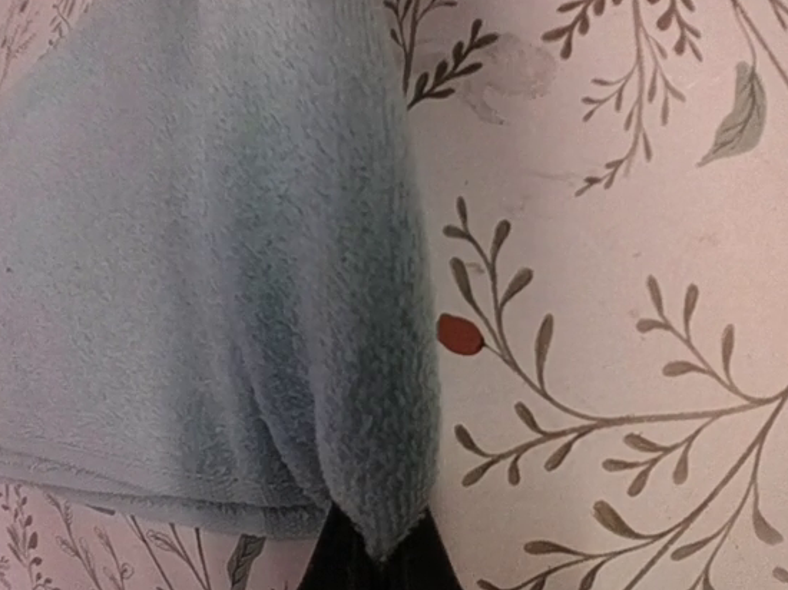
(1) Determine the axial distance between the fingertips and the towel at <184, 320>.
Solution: 0.030 m
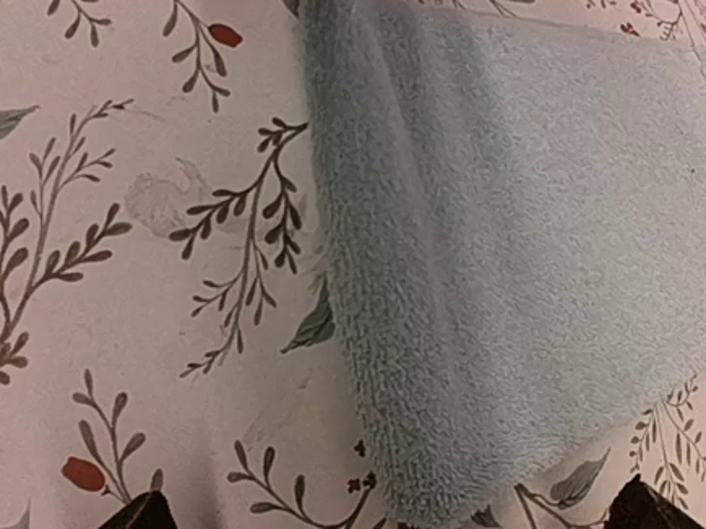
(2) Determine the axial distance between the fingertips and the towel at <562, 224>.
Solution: 0.119 m
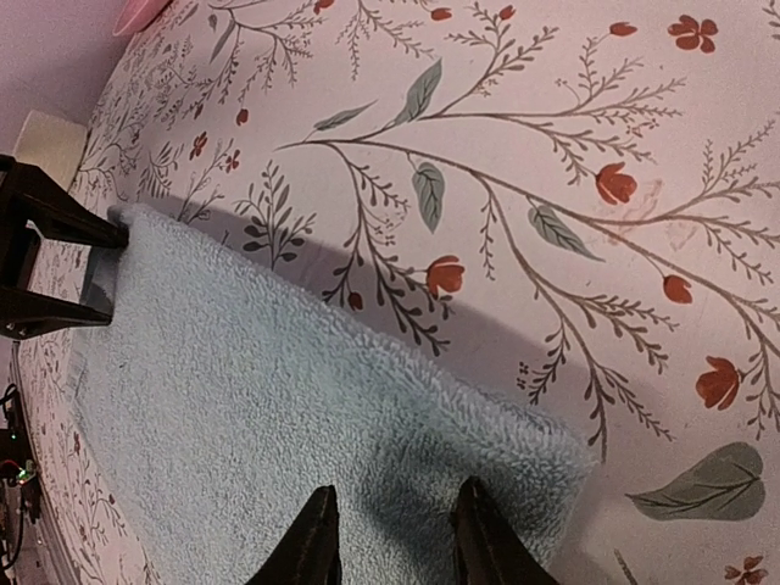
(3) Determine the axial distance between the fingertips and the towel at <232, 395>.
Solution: 0.048 m
